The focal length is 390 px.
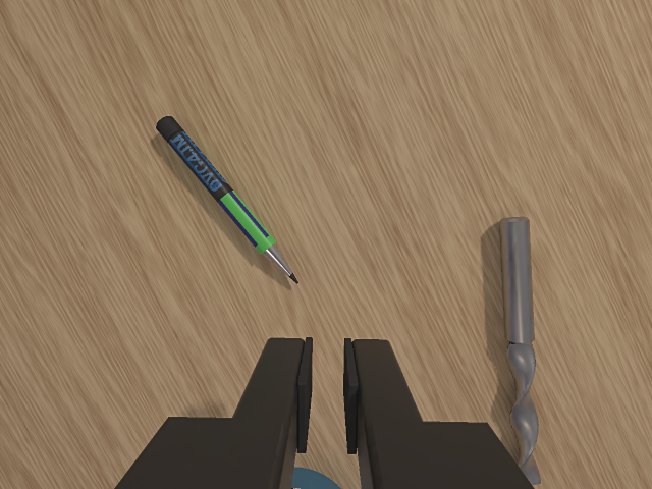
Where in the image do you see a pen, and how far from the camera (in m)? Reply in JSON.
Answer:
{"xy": [222, 193], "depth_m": 0.179}

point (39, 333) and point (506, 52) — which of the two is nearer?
point (506, 52)

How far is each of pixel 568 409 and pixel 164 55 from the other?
10.19 inches

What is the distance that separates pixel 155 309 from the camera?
0.197 metres

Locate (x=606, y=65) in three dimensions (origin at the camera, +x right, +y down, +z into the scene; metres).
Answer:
(0.125, -0.080, 0.173)

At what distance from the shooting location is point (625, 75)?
0.173 meters

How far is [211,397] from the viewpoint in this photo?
20.1 cm

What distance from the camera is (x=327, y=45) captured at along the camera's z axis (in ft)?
0.586

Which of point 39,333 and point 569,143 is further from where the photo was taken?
point 39,333

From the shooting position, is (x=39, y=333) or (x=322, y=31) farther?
(x=39, y=333)

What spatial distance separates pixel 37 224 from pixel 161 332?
0.270ft

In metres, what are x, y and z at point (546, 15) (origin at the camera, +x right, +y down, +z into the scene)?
(0.098, -0.101, 0.172)

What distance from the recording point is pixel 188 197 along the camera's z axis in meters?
0.190

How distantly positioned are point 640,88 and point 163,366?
0.857 ft

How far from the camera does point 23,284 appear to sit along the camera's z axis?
19.9cm

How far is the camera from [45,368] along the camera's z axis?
20.4cm

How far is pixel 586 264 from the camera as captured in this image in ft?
0.601

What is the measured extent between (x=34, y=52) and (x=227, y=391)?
0.624ft
